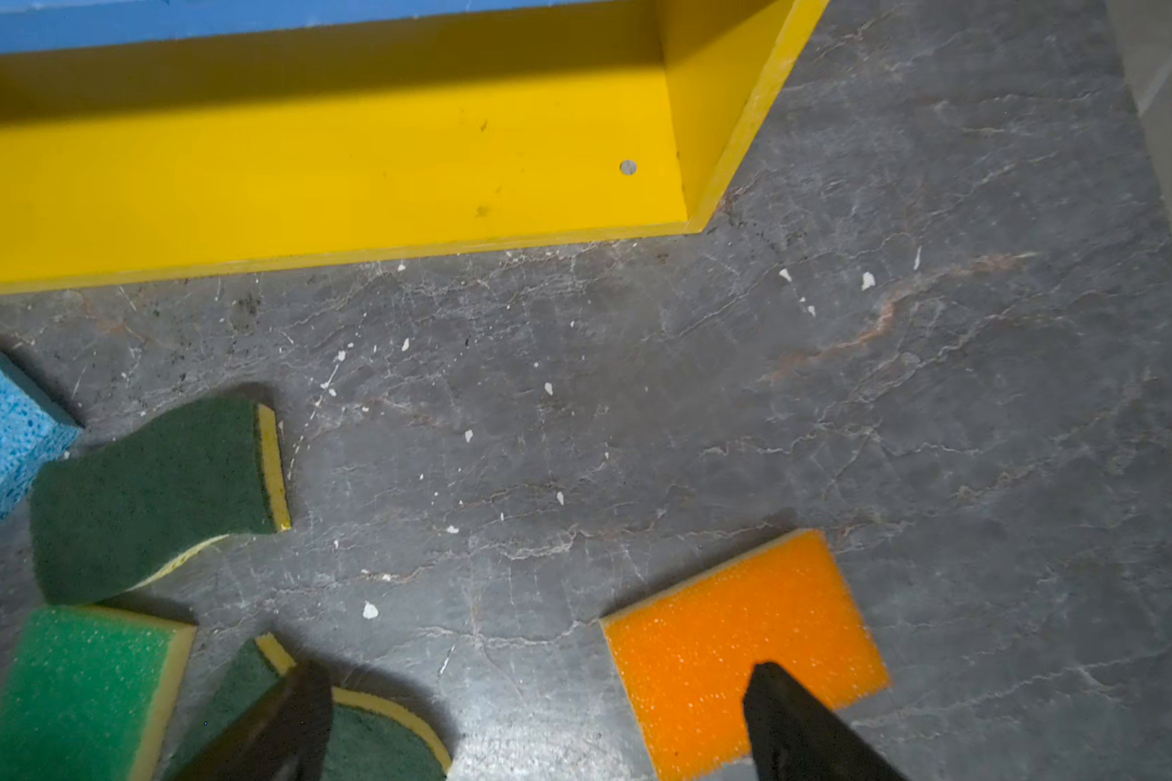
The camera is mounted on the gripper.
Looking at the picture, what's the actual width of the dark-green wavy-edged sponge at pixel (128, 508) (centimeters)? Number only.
6.6
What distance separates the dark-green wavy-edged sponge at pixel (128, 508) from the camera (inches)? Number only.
8.9
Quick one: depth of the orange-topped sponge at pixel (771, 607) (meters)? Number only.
0.220
